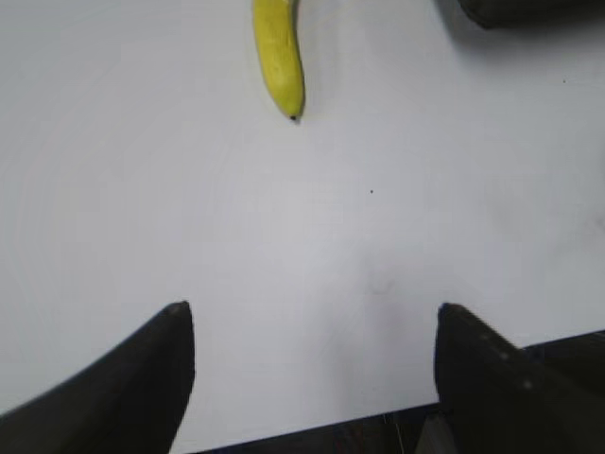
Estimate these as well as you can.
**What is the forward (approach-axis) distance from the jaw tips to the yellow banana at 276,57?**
Approx. 27.0 centimetres.

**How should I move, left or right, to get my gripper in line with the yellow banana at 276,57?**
Left.

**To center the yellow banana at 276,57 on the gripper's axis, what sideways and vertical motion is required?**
Left: 2.6 centimetres / up: 6.0 centimetres.

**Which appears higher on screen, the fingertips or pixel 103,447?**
The fingertips.

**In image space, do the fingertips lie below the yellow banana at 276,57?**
Yes.

